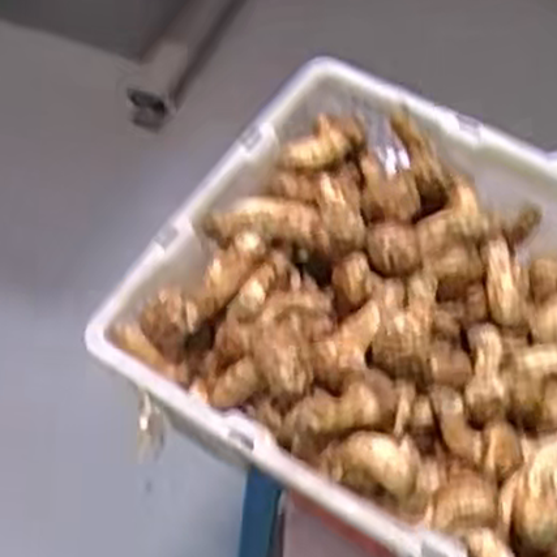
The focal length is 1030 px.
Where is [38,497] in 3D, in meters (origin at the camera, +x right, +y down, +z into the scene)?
(-0.328, 0.300, 1.439)

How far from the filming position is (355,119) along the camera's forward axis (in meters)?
0.98

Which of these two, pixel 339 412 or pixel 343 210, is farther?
pixel 343 210

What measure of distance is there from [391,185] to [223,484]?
52.0 centimetres

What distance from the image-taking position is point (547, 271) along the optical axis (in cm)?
92.2

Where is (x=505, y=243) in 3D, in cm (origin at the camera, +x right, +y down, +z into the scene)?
(20.1, -3.1, 90.0)

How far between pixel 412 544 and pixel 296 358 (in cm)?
17.3

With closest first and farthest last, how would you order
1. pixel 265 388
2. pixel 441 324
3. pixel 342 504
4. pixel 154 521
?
pixel 342 504 → pixel 265 388 → pixel 441 324 → pixel 154 521

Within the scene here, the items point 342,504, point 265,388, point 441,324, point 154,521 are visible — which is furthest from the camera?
point 154,521

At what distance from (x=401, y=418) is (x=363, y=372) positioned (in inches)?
1.84

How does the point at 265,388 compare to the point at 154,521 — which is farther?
the point at 154,521

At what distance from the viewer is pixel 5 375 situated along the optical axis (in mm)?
1454

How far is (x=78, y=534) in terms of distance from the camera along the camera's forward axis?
1.40m

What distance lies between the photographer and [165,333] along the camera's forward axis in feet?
2.77

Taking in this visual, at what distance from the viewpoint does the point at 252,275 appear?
86.3 centimetres

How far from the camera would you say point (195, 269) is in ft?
2.84

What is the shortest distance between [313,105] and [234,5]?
1068 mm

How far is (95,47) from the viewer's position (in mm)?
1824

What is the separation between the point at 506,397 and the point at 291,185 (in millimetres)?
277

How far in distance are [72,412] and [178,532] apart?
0.755ft

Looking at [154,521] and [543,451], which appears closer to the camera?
[543,451]

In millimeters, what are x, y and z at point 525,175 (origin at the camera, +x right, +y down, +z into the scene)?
(222, -93, 910)

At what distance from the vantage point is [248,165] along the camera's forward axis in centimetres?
93.3
